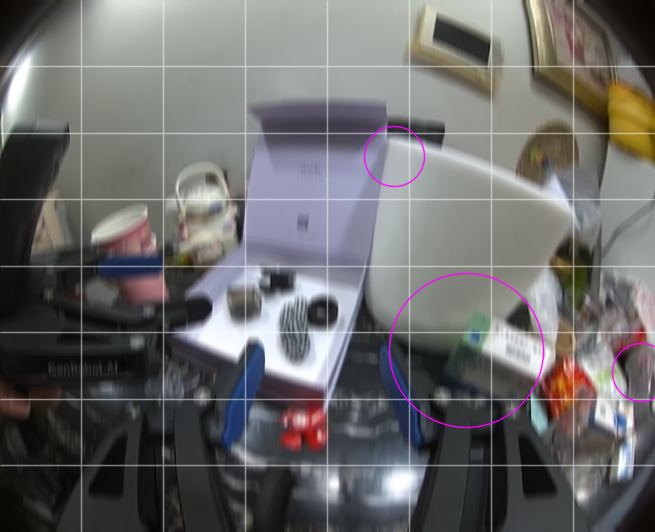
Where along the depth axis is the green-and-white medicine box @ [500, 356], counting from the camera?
The depth is 21.5 centimetres.
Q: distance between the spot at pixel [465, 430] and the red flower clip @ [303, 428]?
Estimated: 19.4 centimetres.
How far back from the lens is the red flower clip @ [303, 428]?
21.3 centimetres.
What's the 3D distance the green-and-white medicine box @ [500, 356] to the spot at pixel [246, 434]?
28.5 centimetres
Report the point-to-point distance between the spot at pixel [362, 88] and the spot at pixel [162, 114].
It comes to 53.4 centimetres.
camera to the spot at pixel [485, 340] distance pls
Roughly 22.8 centimetres from the viewpoint.
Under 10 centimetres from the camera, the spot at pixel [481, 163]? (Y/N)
N.
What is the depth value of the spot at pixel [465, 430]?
Roughly 5.7 centimetres.
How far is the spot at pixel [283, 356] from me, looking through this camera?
I'd estimate 30.9 centimetres.
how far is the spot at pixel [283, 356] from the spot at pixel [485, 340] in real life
Best guess: 24.4 centimetres.
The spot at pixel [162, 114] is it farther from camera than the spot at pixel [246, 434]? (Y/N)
Y.
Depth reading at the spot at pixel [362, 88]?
It's roughly 44.5 centimetres from the lens.
